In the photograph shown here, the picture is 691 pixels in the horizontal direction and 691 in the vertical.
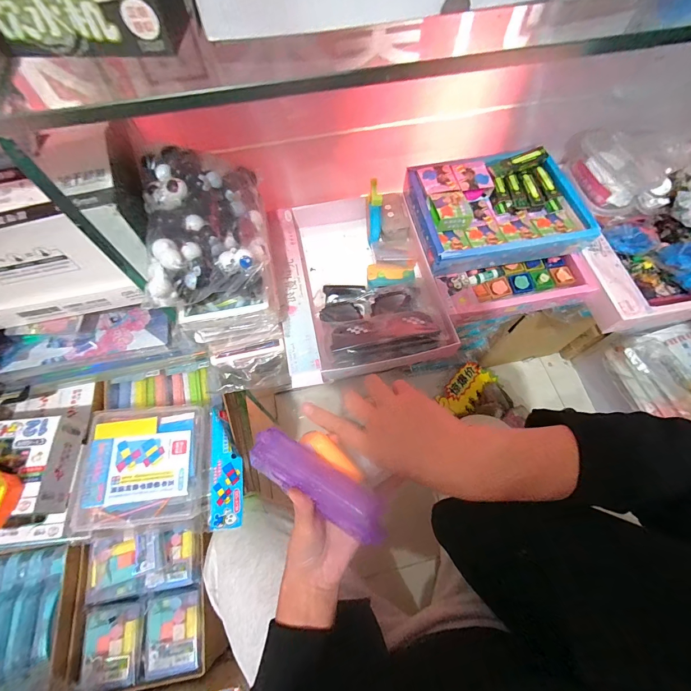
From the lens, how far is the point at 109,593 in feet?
1.956

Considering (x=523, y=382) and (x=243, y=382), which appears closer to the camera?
(x=243, y=382)

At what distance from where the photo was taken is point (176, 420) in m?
0.570

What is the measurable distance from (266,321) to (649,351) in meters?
0.771

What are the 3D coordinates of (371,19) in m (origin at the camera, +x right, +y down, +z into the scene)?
(0.016, -0.211, 0.219)

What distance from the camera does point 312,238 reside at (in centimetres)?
55.8

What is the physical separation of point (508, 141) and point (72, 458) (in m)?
0.750

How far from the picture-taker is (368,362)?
1.433 ft

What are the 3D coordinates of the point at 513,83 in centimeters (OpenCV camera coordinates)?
(21.8, -34.0, 44.1)

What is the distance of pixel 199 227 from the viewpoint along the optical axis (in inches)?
13.62

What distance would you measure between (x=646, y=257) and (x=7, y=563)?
1.200m

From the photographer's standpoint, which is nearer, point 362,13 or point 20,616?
point 362,13

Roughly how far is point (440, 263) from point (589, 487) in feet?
0.954

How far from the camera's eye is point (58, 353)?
424 millimetres

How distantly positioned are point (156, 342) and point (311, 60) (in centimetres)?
37.6

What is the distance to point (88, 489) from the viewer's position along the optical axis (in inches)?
16.27

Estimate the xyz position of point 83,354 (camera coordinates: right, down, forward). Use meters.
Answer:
(-0.326, 0.012, 0.424)

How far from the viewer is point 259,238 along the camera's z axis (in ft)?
1.244

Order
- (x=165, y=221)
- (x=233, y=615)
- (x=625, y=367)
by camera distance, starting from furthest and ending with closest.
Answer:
(x=625, y=367) > (x=233, y=615) > (x=165, y=221)

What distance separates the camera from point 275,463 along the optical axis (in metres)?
0.282

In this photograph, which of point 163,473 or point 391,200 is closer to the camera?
point 163,473

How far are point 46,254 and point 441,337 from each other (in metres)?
0.437

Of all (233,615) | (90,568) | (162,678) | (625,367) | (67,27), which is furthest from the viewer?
(625,367)
